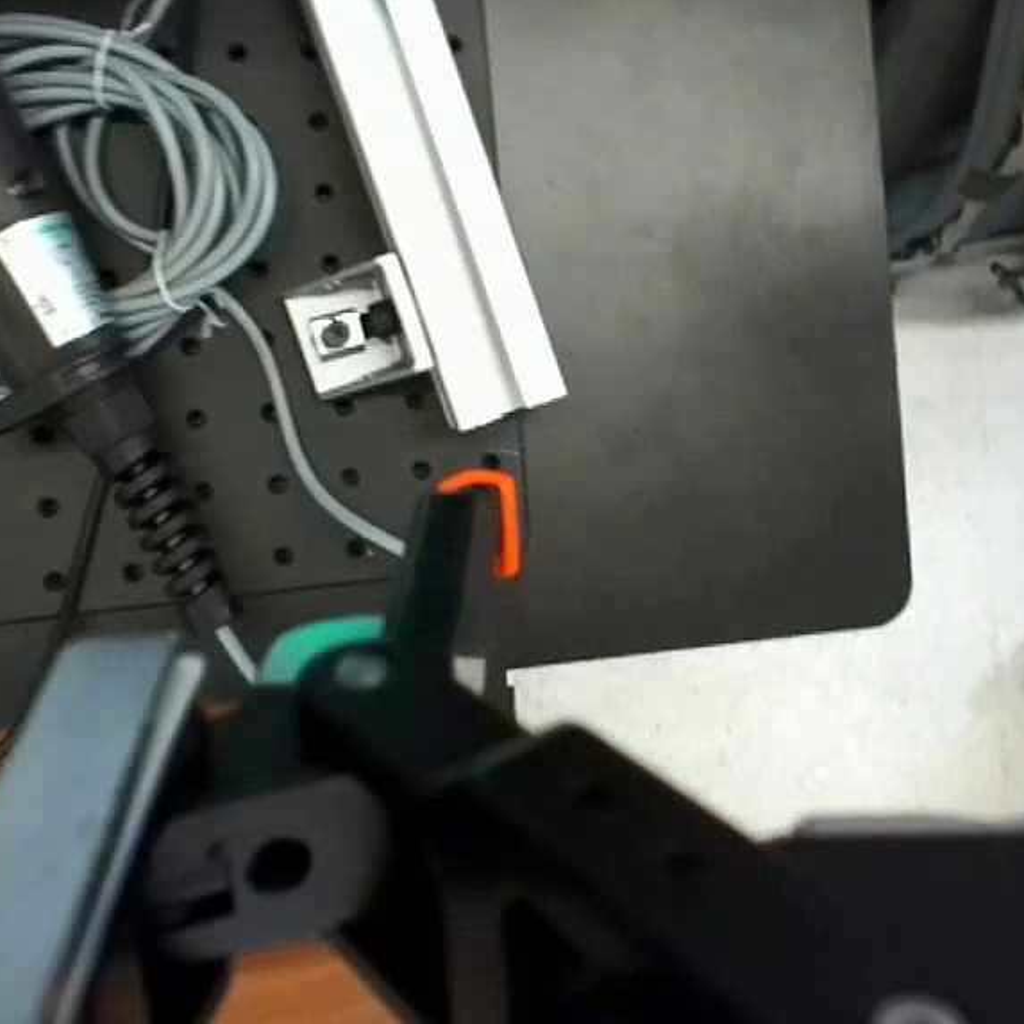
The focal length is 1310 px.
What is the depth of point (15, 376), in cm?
40.3
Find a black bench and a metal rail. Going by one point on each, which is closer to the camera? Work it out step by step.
Black bench: pixel (703, 186), depth ≈ 50.6 cm
Metal rail: pixel (419, 131), depth ≈ 43.9 cm
Comparison: 43.9 < 50.6
Closer to the camera: metal rail
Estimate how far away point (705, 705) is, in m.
1.281
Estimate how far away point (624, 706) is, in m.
1.267
